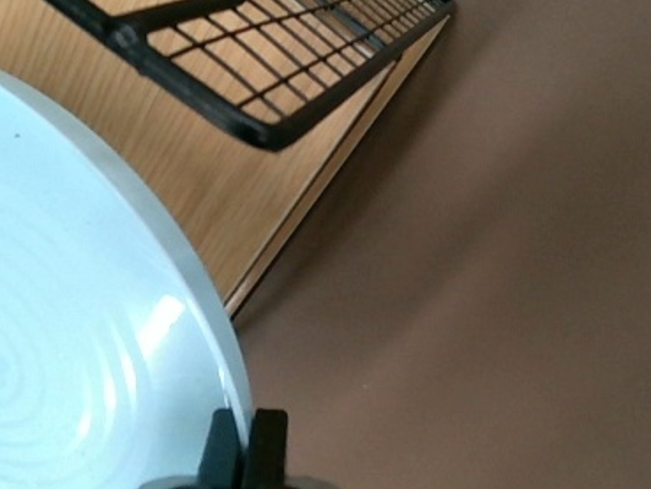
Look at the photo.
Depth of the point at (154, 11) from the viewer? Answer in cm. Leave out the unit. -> 10.9
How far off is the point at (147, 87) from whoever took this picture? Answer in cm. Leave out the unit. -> 20.3
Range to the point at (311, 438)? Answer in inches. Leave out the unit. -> 17.9
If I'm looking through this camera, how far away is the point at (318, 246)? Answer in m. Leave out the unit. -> 0.394
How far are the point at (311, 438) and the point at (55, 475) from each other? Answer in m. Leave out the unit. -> 0.275
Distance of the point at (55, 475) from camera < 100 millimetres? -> No
